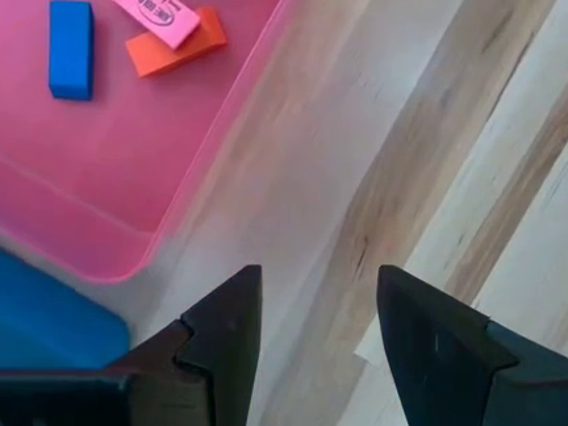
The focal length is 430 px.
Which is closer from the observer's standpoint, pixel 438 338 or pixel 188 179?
pixel 438 338

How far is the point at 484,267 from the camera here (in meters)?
0.234

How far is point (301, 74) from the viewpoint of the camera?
9.01 inches

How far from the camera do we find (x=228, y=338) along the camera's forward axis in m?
0.067

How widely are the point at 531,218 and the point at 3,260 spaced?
29.3 centimetres

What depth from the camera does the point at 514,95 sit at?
0.228m

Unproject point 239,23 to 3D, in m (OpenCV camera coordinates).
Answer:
(-0.024, -0.101, 0.227)

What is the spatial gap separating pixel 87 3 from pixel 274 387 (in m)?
0.228

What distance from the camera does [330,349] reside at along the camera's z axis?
9.37 inches

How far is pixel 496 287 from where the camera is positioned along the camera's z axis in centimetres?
23.4

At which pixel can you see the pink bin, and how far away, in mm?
(209, 146), 232 mm

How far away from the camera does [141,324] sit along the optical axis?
9.40 inches

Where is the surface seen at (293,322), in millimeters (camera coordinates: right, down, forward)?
(6, 61, 237)

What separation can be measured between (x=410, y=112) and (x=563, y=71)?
0.085 meters

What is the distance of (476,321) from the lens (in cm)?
7.5

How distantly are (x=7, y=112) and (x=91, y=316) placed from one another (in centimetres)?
12.0

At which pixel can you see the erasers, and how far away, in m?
(70, 49), 0.219 m

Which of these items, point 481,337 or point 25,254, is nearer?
point 481,337
